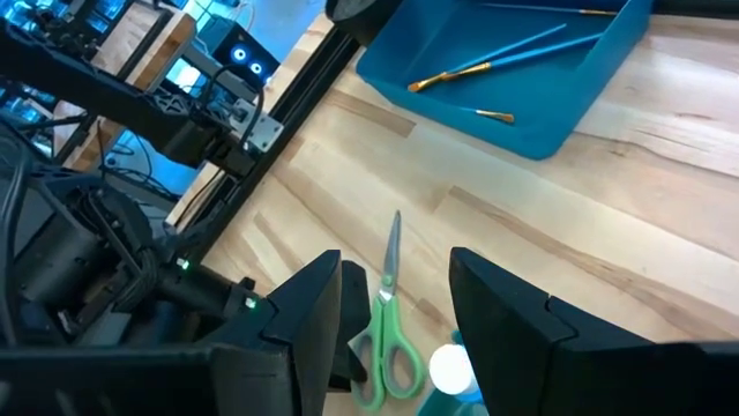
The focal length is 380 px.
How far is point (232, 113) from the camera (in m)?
0.68
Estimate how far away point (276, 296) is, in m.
0.07
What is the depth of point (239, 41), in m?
2.07
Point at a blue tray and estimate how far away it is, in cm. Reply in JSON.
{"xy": [440, 32], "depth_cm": 49.5}
